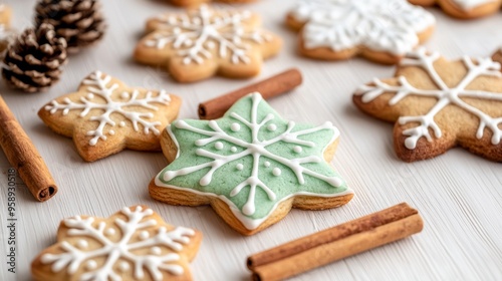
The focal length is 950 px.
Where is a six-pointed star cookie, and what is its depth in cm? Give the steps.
Position in the image: (250, 166)
Opposite edges: (168, 160), (344, 182)
Span in pixels = √((344 − 168)² + (182 − 160)²) = 177 px
Physical span ≈ 7.3 cm
Depth = focal length × physical span / span in pixels = 950 × 7.3 / 177 = 39.2 cm
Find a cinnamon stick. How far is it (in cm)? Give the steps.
Position in the image: (260, 87)
Opposite edges: (199, 112), (300, 74)
Span in pixels = √((300 − 199)² + (112 − 74)²) = 108 px
Physical span ≈ 5.0 cm
Depth = focal length × physical span / span in pixels = 950 × 5.0 / 108 = 44.0 cm
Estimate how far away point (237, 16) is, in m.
0.474
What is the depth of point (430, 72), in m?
0.438
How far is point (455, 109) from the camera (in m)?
0.420
